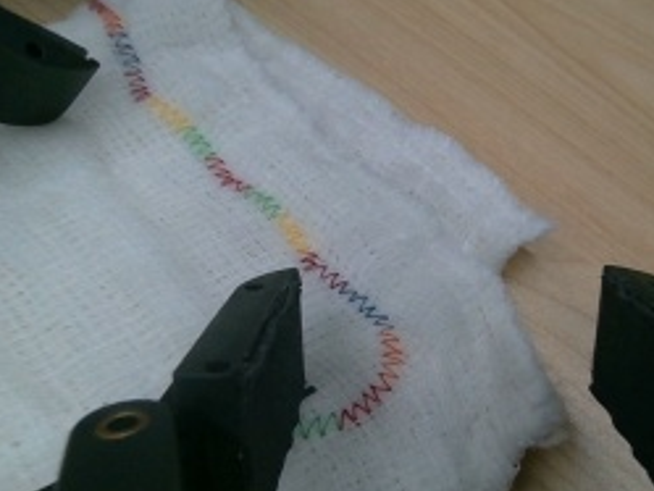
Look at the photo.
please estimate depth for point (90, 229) I'd estimate 12.3 centimetres.
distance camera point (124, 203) It's 12.7 centimetres away.
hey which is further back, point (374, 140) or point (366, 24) Point (366, 24), by depth.
